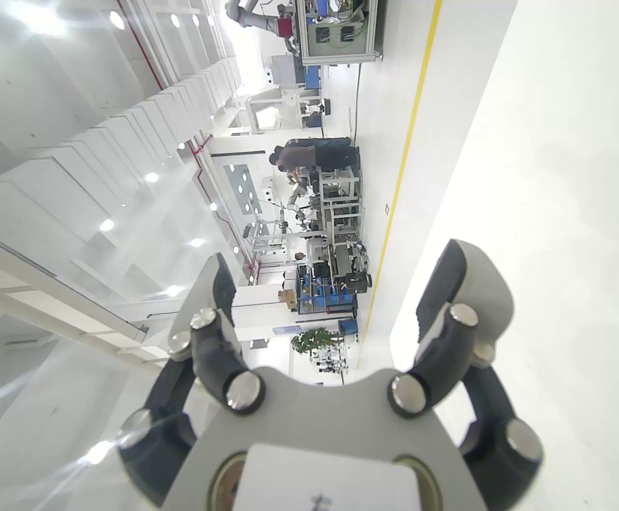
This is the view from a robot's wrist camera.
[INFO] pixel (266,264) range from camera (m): 6.6
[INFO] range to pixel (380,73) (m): 2.6
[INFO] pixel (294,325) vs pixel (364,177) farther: pixel (294,325)
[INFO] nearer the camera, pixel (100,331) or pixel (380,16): pixel (380,16)
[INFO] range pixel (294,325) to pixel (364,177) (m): 4.2
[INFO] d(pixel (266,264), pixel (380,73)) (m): 5.5
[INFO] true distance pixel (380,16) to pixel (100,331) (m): 6.2
